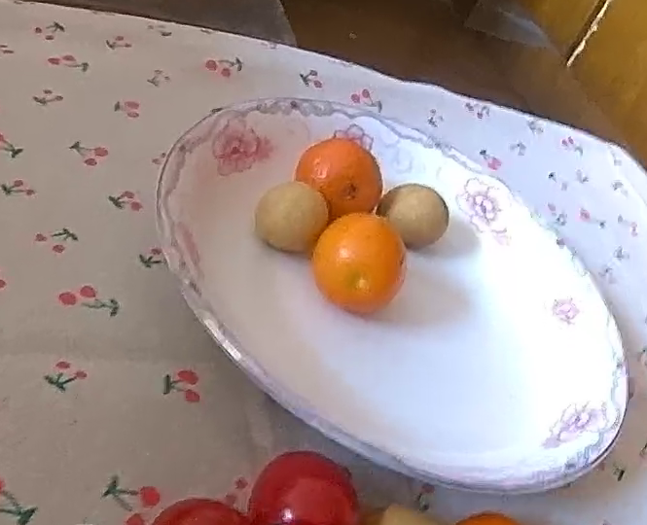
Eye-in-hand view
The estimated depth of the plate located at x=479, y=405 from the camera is 255mm.
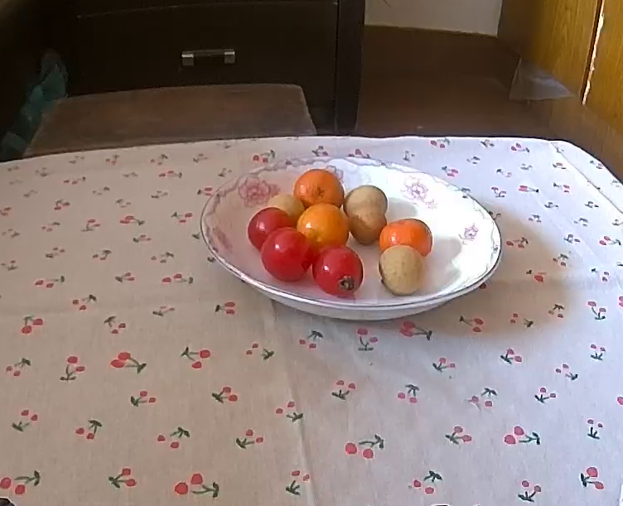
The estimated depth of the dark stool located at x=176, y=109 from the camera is 622mm.
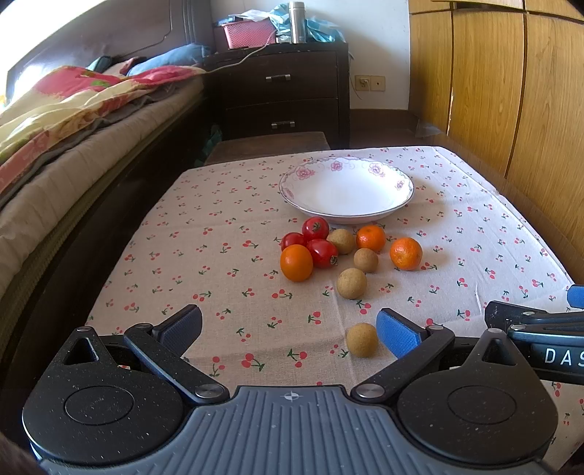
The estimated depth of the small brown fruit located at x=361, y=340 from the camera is 195mm.
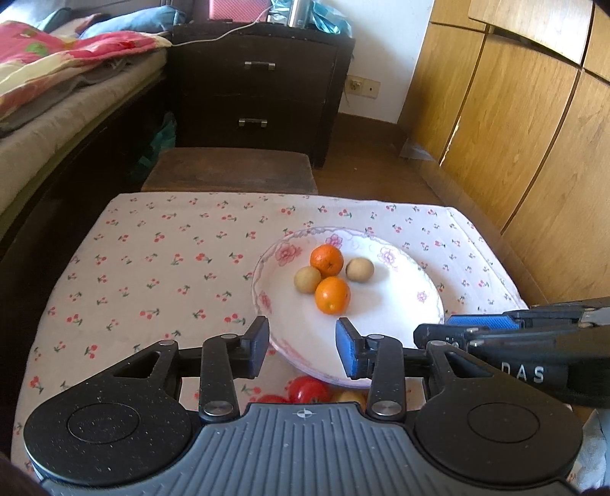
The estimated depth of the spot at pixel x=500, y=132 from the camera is 690mm.
